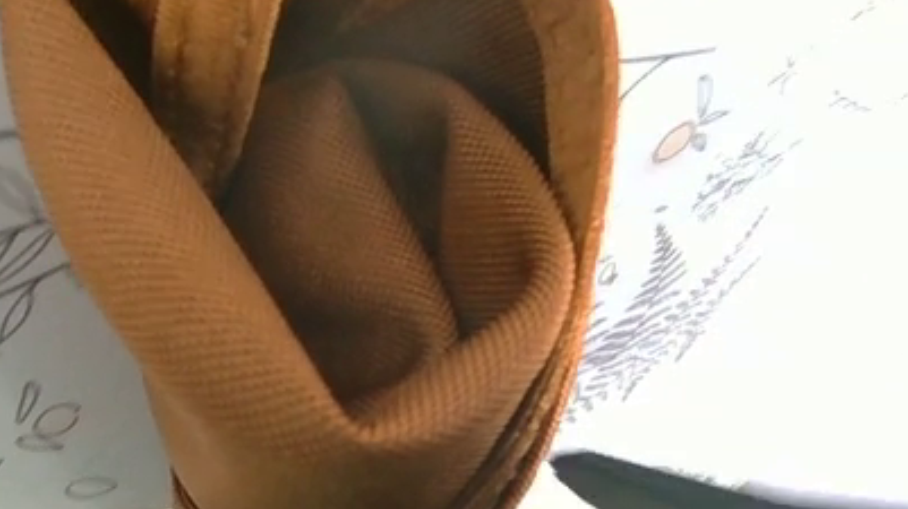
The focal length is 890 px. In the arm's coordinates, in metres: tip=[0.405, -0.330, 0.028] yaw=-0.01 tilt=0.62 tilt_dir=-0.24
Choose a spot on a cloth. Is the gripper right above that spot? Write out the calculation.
Cloth: at (311, 84)
Spot straight below the gripper: (304, 445)
Error right in the picture ≈ -0.002 m
Error up in the picture ≈ 0.083 m
Picture right, in the arm's axes = (cos(yaw), sin(yaw)) = (cos(-0.01), sin(-0.01)) = (1.000, -0.010)
Picture up, in the arm's axes = (-sin(yaw), cos(yaw)) = (0.010, 1.000)
Move = error right × picture right + error up × picture up = -0.002 × (1.000, -0.010) + 0.083 × (0.010, 1.000) = (-0.001, 0.083) m
New position = tip + move = (0.405, -0.330) + (-0.001, 0.083) = (0.404, -0.247) m
Distance to move = √((-0.001)² + 0.083²) = 0.083 m
Lined up (within 0.02 m)? 0.083 ≥ 0.02, so no
